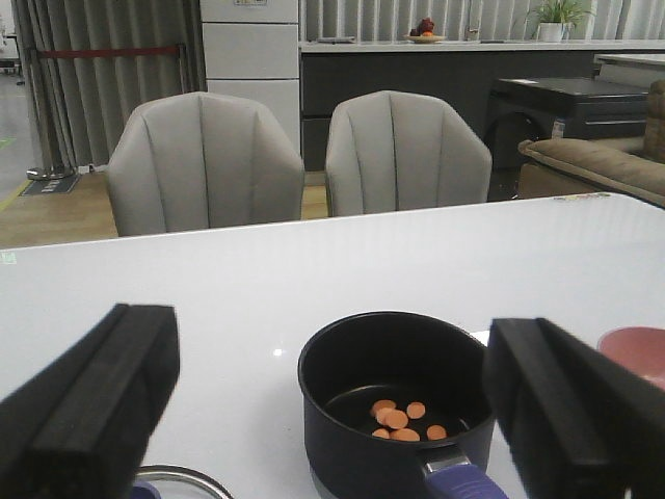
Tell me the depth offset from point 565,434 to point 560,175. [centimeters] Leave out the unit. 170.4
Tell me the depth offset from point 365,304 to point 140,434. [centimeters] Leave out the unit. -59.9
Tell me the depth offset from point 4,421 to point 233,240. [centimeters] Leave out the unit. 79.5
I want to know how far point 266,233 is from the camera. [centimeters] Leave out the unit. 90.2
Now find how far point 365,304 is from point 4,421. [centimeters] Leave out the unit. 62.5
